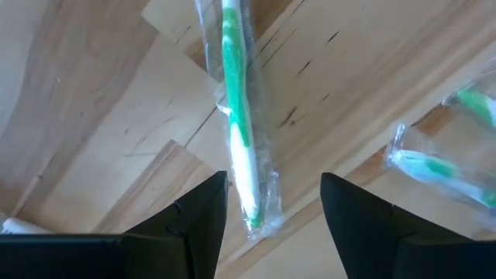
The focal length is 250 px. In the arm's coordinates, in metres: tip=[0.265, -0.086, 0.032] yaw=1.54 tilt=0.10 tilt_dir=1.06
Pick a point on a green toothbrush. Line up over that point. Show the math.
Green toothbrush: at (428, 169)
Spot straight below the gripper: (263, 155)
Gap right in the image ≈ 0.089 m
Gap up in the image ≈ -0.006 m
Image right, in the arm's axes = (cos(yaw), sin(yaw)) = (cos(1.54), sin(1.54)) = (0.031, 1.000)
Image up, in the arm's axes = (-sin(yaw), cos(yaw)) = (-1.000, 0.031)
Move = gap right × image right + gap up × image up = 0.089 × (0.031, 1.000) + (-0.006) × (-1.000, 0.031) = (0.009, 0.089) m
New position = tip + move = (0.265, -0.086) + (0.009, 0.089) = (0.274, 0.003) m
Distance to move = √(0.009² + 0.089²) = 0.089 m
Lined up to begin with (within 0.02 m)? 0.089 ≥ 0.02, so no
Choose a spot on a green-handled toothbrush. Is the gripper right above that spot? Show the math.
Green-handled toothbrush: at (233, 36)
Spot straight below the gripper: (263, 155)
Gap right in the image ≈ -0.015 m
Gap up in the image ≈ 0.060 m
Image right, in the arm's axes = (cos(yaw), sin(yaw)) = (cos(1.54), sin(1.54)) = (0.031, 1.000)
Image up, in the arm's axes = (-sin(yaw), cos(yaw)) = (-1.000, 0.031)
Move = gap right × image right + gap up × image up = -0.015 × (0.031, 1.000) + 0.060 × (-1.000, 0.031) = (-0.060, -0.013) m
New position = tip + move = (0.265, -0.086) + (-0.060, -0.013) = (0.205, -0.099) m
Distance to move = √((-0.060)² + (-0.013)²) = 0.061 m
Lined up (within 0.02 m)? 0.061 ≥ 0.02, so no
